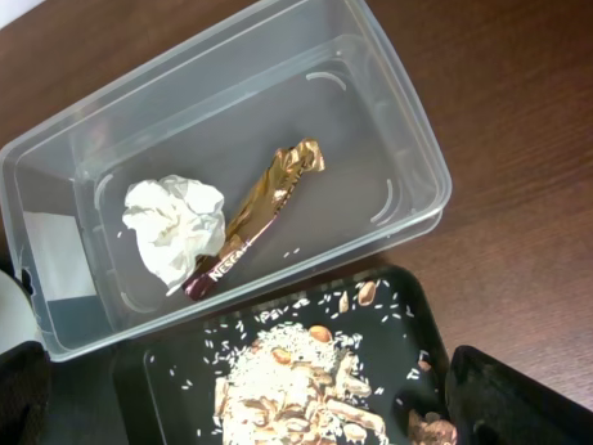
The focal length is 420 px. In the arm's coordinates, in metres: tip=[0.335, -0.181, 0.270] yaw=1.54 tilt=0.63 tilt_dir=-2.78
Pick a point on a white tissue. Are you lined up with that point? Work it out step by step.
White tissue: pixel (174, 215)
Where the gripper would land if lowered straight down: (332, 299)
Error right in the picture ~ -0.127 m
Error up in the picture ~ 0.069 m
Picture right, in the arm's axes = (cos(yaw), sin(yaw)) = (cos(1.54), sin(1.54)) = (0.031, 1.000)
Picture up, in the arm's axes = (-sin(yaw), cos(yaw)) = (-1.000, 0.031)
Move = error right * picture right + error up * picture up = -0.127 * (0.031, 1.000) + 0.069 * (-1.000, 0.031) = (-0.073, -0.125) m
New position = tip + move = (0.335, -0.181) + (-0.073, -0.125) = (0.262, -0.306) m
Distance to move = sqrt((-0.073)**2 + (-0.125)**2) = 0.145 m
Lined up (within 0.02 m)? 0.145 >= 0.02, so no
